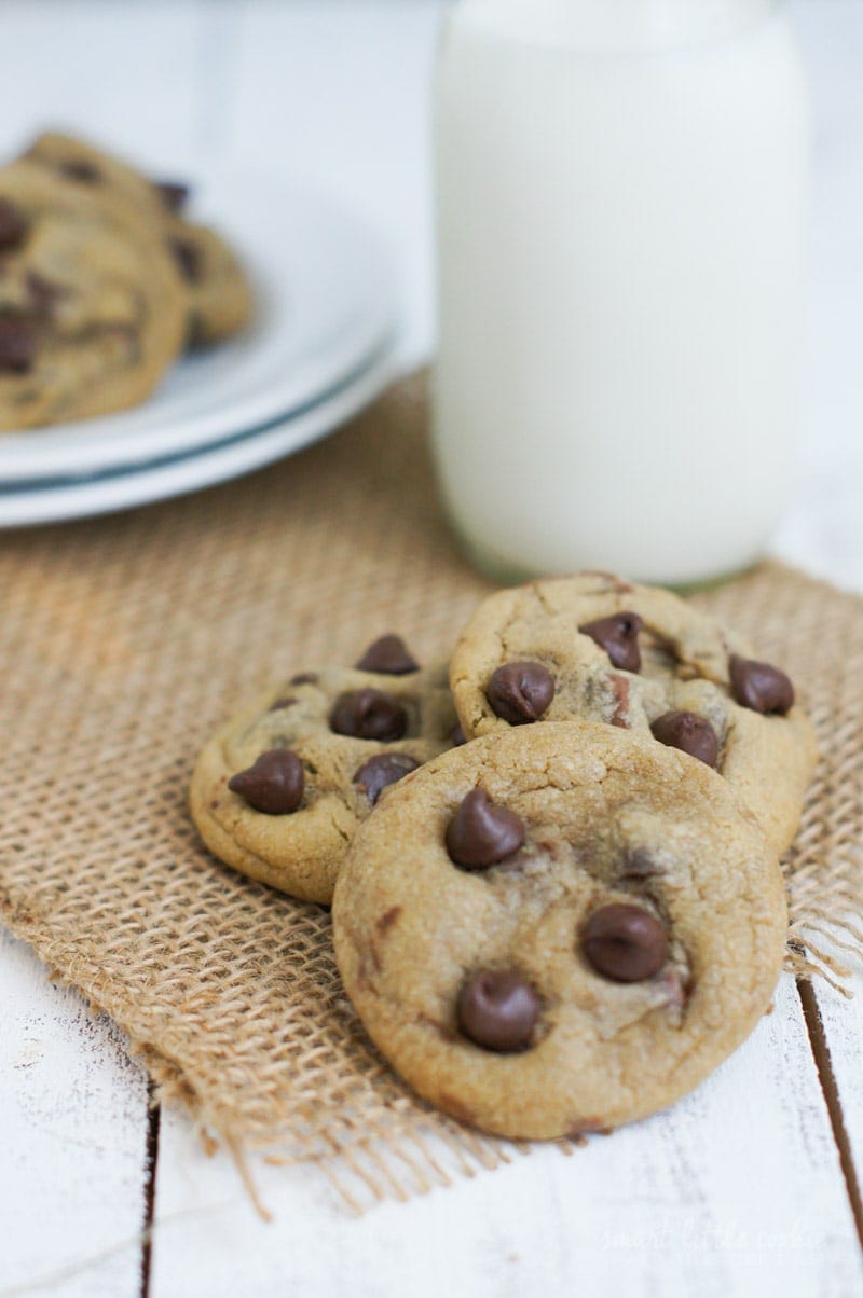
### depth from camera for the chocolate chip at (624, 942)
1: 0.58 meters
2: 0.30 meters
2

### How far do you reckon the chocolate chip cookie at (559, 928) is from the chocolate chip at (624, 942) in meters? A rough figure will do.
0.01 meters.

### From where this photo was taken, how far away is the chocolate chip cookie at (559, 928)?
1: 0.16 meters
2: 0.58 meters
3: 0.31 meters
3

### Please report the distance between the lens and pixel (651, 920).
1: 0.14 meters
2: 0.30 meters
2

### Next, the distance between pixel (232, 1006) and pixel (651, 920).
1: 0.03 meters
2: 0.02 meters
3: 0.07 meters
3

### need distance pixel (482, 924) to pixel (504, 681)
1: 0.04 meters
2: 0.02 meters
1

